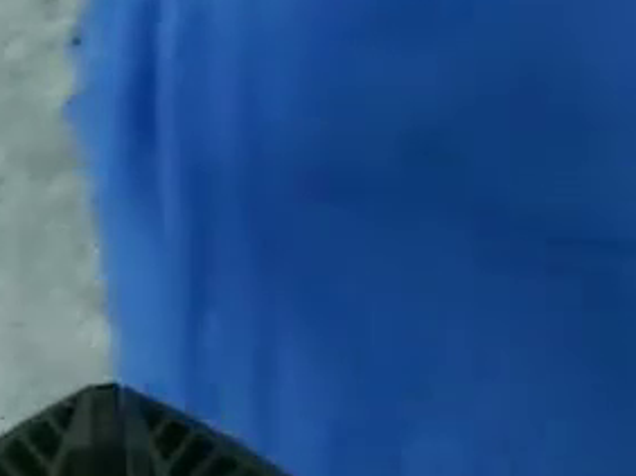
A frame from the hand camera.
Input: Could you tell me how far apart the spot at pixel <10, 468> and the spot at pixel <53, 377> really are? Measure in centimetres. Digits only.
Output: 11.9
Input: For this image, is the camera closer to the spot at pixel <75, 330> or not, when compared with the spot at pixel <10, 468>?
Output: Nope.
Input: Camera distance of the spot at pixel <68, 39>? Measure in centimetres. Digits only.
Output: 23.2
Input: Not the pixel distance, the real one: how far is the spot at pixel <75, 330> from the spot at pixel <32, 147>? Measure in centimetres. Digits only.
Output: 4.3
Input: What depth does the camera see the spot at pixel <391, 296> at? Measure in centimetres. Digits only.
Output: 21.0
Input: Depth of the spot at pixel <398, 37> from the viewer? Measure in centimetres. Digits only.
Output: 21.4
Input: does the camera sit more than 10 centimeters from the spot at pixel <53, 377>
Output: Yep.
